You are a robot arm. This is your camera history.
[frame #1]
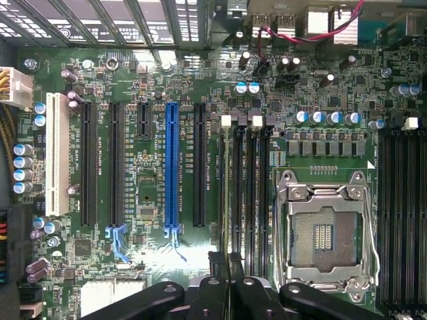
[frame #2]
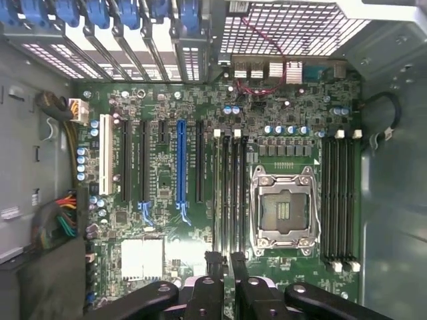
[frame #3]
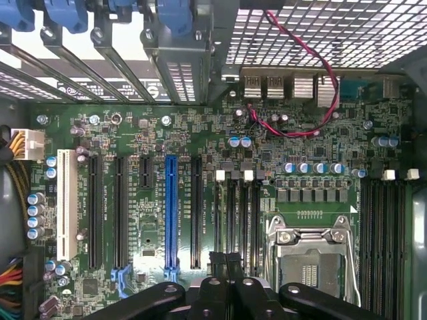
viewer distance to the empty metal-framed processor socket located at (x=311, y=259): 22 cm
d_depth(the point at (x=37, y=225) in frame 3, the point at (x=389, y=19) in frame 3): 9 cm
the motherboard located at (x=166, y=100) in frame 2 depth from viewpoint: 30 cm
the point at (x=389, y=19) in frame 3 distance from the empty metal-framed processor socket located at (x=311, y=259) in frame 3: 18 cm
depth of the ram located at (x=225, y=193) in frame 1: 20 cm
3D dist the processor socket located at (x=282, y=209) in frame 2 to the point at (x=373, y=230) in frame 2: 10 cm
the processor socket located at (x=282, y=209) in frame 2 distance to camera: 30 cm
